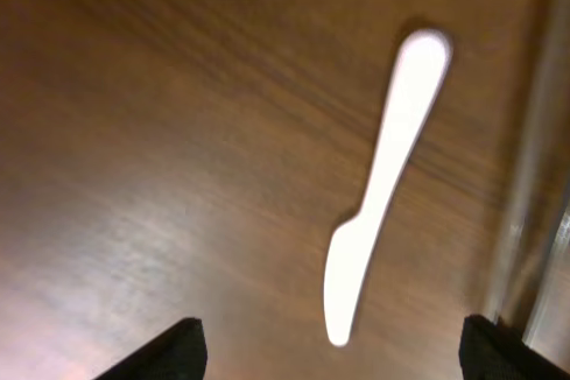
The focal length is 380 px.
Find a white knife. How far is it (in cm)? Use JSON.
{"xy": [423, 56], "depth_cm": 17.6}
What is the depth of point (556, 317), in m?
0.20
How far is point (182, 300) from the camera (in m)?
0.24
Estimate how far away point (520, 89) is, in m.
0.17
